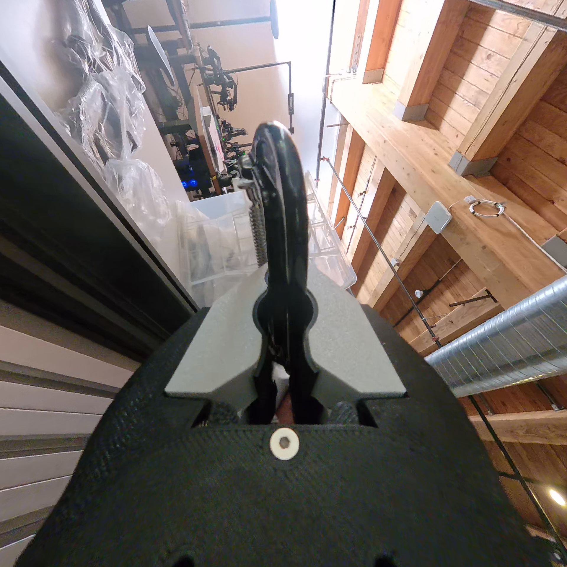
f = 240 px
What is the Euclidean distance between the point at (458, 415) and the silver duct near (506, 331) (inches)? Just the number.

90.1

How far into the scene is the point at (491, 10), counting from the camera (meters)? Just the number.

2.138

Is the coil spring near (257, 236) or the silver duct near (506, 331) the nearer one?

coil spring

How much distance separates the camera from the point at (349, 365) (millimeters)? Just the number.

71

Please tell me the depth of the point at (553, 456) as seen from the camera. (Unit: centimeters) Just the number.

254.2

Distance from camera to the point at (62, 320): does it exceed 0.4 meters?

no

